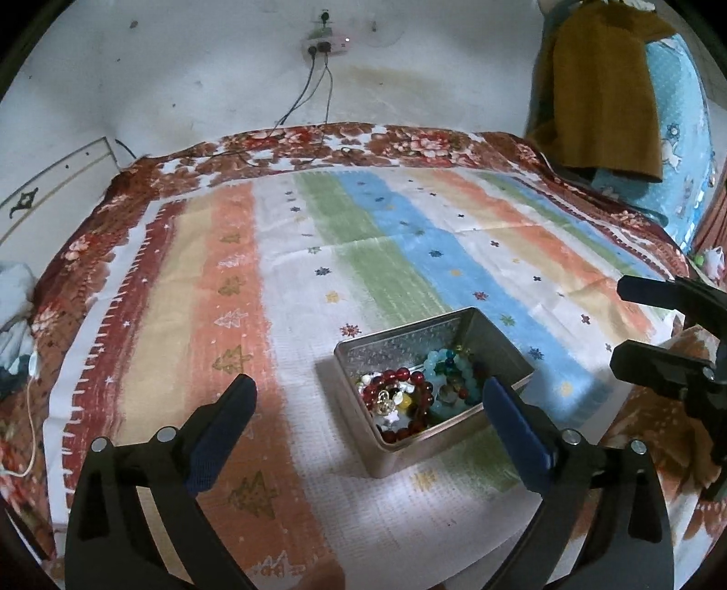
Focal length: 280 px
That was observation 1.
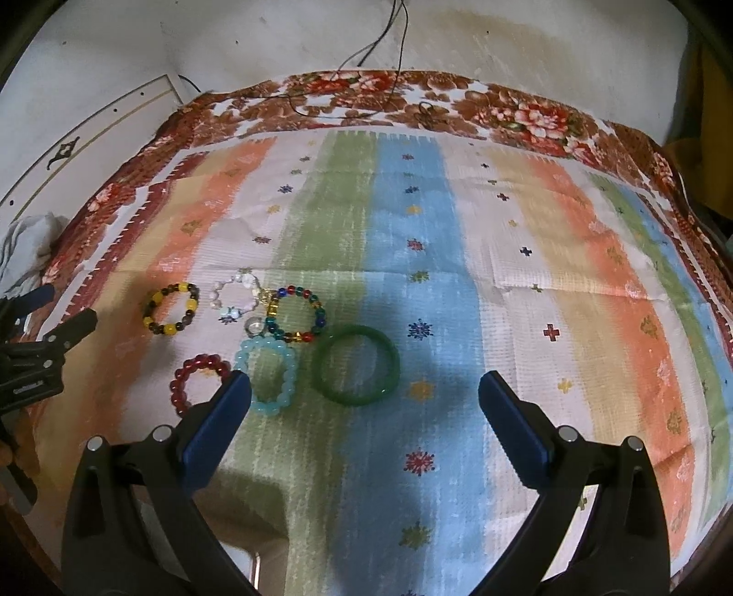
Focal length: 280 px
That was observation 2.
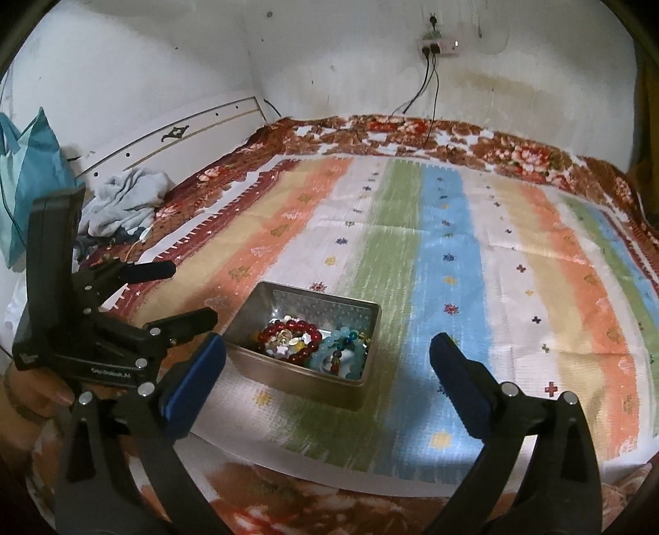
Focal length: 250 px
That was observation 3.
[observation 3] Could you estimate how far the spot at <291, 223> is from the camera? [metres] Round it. 0.51
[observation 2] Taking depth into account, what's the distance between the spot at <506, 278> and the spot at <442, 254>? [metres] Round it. 0.08
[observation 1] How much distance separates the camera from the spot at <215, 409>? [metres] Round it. 0.08
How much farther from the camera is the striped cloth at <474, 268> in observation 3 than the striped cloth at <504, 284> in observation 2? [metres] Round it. 0.09
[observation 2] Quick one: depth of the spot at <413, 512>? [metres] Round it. 0.16
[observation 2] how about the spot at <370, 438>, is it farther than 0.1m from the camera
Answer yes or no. Yes.
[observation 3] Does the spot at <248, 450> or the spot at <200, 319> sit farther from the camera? spot at <248, 450>
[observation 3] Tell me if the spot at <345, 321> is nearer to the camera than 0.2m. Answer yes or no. No.
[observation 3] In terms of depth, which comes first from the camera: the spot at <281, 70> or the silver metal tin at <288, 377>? silver metal tin at <288, 377>
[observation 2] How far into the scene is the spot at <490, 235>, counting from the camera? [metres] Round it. 0.33
